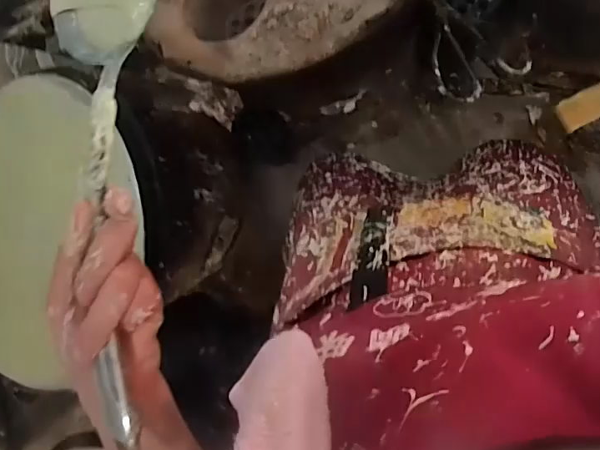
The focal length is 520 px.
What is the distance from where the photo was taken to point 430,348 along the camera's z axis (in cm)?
25.3

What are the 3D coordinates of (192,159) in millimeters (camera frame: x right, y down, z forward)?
(-169, -101, 775)

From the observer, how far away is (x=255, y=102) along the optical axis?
93.4 centimetres

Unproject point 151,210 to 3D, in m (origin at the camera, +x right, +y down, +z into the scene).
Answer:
(-0.175, -0.021, 0.583)

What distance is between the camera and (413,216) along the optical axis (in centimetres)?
46.8

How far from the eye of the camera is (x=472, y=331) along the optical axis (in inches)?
9.36

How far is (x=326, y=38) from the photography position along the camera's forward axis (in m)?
0.54

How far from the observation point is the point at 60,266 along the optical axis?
0.26 metres

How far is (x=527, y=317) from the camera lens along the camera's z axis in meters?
0.23

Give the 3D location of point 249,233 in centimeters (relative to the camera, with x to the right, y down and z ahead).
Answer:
(-12.2, 1.6, 123.6)

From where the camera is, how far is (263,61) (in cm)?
55.5

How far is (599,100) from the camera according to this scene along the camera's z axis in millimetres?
386
